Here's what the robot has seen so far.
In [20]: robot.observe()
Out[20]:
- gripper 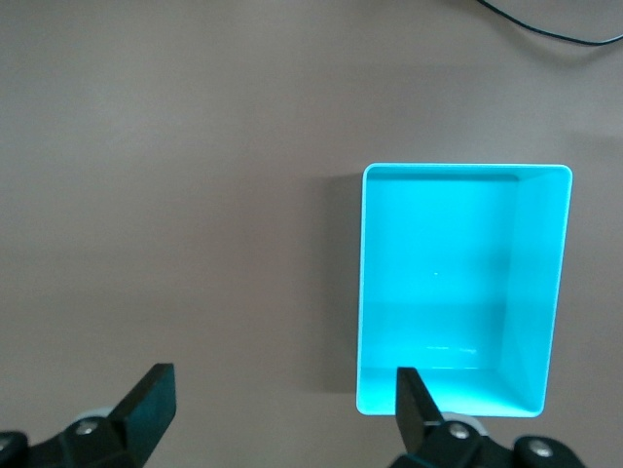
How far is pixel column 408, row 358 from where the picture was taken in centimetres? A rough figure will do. 58
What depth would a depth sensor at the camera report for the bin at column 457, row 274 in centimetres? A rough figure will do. 56
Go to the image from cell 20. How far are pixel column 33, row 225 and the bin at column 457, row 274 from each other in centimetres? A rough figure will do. 63
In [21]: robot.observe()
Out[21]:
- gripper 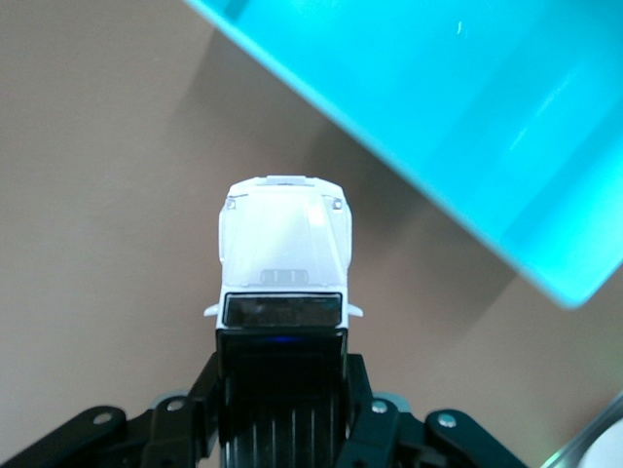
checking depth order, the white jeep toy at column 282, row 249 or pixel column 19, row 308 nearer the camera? white jeep toy at column 282, row 249
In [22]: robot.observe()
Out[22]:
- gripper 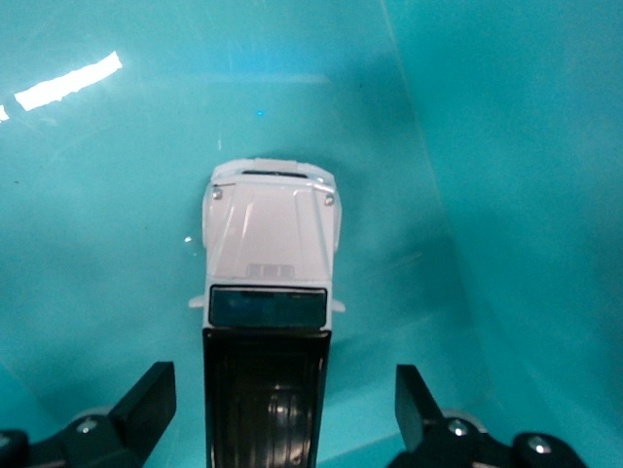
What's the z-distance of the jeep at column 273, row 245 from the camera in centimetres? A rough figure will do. 13
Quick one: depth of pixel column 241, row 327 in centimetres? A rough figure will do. 13
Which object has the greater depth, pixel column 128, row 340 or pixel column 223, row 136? pixel column 128, row 340
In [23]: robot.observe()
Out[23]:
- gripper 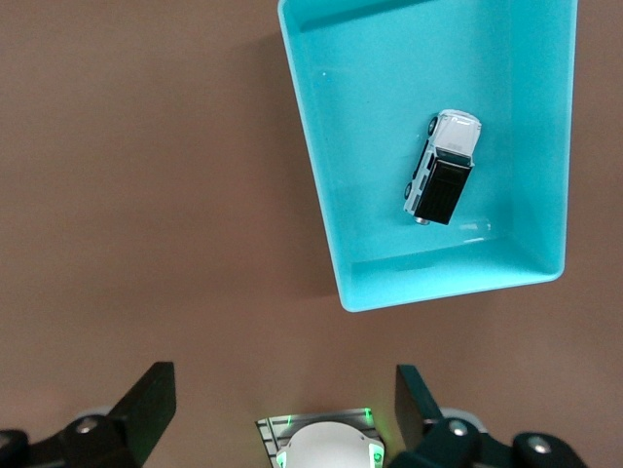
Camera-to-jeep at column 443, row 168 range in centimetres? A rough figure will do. 41
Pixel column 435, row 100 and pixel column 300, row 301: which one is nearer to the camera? pixel column 435, row 100
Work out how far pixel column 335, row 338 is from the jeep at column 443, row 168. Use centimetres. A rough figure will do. 30
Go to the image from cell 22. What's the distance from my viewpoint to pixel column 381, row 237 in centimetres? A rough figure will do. 18
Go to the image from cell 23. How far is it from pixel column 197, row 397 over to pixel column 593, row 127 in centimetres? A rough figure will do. 68
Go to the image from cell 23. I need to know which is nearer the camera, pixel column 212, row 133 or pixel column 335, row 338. pixel column 212, row 133
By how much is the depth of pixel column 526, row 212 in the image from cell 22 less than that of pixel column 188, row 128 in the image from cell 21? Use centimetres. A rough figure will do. 16
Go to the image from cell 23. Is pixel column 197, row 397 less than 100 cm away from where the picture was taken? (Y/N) Y
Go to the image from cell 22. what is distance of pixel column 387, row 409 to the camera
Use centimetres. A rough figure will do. 22
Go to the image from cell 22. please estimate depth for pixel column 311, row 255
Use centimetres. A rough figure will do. 13
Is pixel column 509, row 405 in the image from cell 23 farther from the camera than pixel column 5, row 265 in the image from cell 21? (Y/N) Y
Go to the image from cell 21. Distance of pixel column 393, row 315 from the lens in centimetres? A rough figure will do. 36
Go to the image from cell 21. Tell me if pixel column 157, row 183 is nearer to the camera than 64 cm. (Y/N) Y
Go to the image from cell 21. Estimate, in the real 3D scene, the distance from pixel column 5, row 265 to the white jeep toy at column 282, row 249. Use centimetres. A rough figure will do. 28
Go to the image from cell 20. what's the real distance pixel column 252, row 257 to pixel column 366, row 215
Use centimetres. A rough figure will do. 18
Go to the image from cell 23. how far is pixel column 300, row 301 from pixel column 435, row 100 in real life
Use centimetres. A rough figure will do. 32
